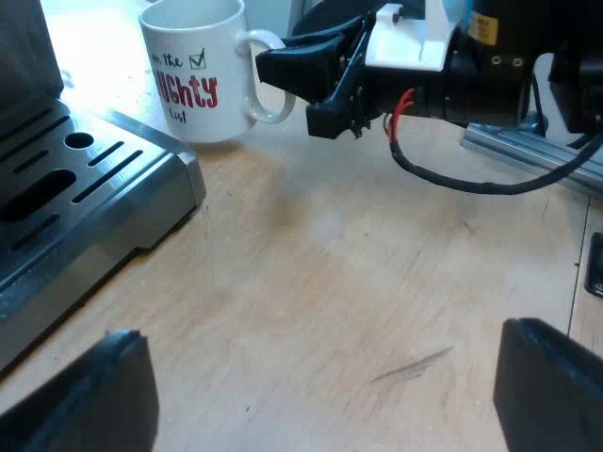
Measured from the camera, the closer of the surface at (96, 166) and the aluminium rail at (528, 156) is the surface at (96, 166).
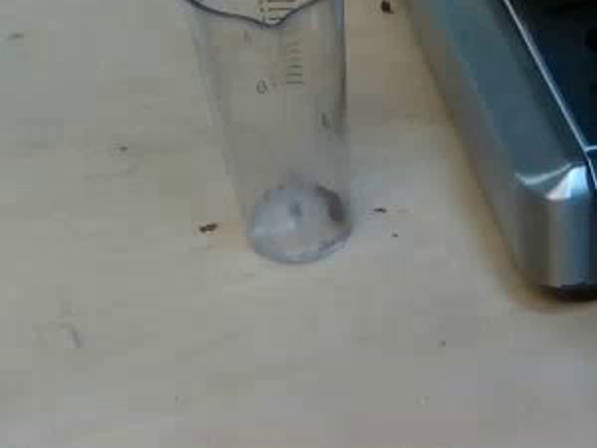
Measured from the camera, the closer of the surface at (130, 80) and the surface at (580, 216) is the surface at (580, 216).
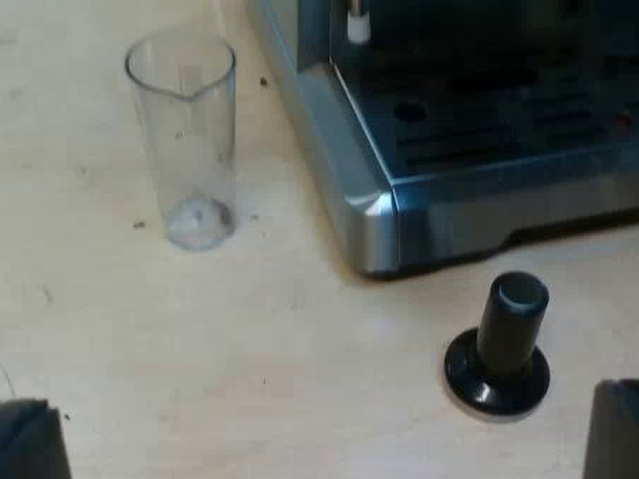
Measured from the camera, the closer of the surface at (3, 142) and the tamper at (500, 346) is the tamper at (500, 346).
